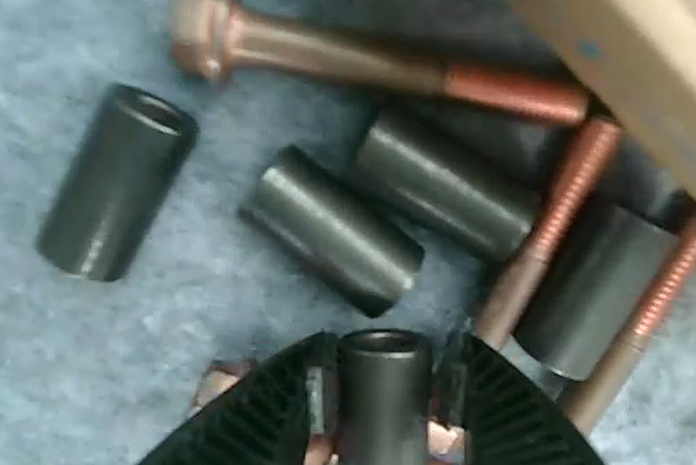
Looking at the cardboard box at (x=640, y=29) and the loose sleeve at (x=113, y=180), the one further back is the loose sleeve.
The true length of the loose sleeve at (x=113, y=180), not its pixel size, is 3.6 cm.
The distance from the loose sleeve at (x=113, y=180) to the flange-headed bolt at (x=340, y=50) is 4.6 cm.
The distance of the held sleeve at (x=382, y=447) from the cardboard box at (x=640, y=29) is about 8.0 cm.
